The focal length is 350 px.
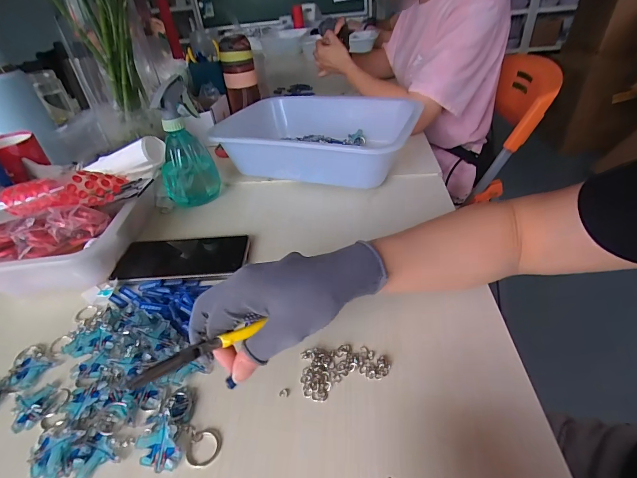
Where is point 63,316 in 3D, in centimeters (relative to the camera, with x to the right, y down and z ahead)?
(-29.5, 9.0, 40.1)

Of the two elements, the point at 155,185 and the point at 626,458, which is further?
the point at 155,185

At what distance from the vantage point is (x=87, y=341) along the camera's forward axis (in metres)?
0.344

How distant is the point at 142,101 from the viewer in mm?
610

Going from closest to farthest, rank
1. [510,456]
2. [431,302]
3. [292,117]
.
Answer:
1. [510,456]
2. [431,302]
3. [292,117]

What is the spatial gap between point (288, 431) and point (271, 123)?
57.6cm

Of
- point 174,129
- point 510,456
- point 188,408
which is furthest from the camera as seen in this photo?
point 174,129

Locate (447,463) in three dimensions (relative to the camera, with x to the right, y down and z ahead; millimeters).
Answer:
(92, 160, 247)

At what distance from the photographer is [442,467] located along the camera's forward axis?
0.247 m

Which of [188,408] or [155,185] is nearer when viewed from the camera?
[188,408]

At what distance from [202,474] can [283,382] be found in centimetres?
8.7

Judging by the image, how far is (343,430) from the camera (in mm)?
273

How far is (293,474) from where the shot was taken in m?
0.255

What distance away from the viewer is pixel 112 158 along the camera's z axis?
1.606 feet

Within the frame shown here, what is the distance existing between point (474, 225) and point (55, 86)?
0.950 m

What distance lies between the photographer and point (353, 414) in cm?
27.9

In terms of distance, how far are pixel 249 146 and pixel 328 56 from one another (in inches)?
16.94

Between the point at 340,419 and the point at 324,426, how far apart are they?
0.014 metres

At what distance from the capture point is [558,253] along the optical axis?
307 mm

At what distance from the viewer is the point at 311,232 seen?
1.687ft

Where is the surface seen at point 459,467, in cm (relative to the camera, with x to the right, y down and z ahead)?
(10.0, 16.1, 24.4)

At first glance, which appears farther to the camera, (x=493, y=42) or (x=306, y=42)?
(x=306, y=42)

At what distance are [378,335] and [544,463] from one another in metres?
0.147
